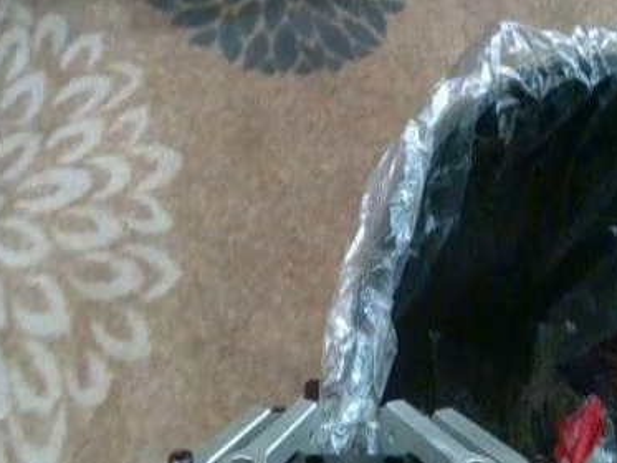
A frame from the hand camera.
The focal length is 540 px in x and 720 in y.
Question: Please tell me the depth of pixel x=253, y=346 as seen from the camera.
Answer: About 48.1 cm

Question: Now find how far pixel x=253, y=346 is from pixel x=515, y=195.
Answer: About 30.1 cm

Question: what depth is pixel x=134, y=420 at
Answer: About 44.0 cm

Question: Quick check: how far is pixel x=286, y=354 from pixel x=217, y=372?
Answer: About 6.2 cm

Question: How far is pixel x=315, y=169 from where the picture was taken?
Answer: About 56.6 cm

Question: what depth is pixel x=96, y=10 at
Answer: About 60.1 cm

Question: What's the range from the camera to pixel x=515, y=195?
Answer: About 22.8 cm

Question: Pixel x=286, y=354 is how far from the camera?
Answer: About 48.3 cm

